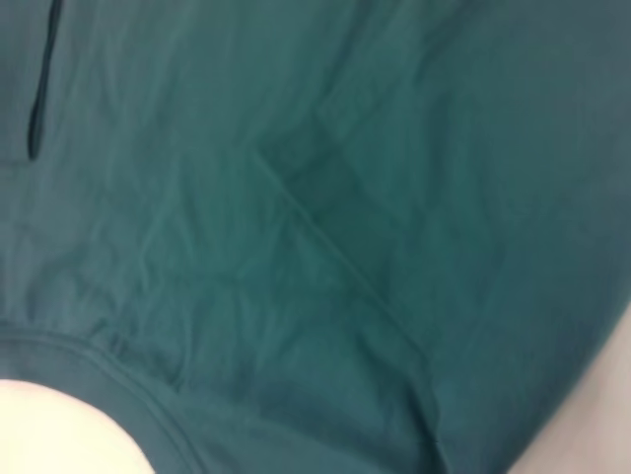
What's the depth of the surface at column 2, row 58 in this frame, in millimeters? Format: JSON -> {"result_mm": 377}
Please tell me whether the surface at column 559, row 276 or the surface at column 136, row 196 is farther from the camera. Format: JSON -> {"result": "surface at column 136, row 196"}
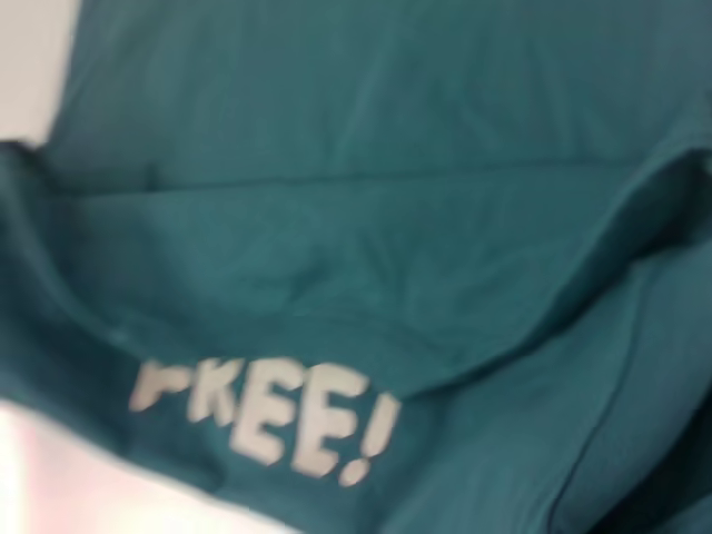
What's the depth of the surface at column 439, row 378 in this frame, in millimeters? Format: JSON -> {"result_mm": 298}
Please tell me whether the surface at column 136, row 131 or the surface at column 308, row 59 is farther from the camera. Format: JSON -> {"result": "surface at column 136, row 131"}
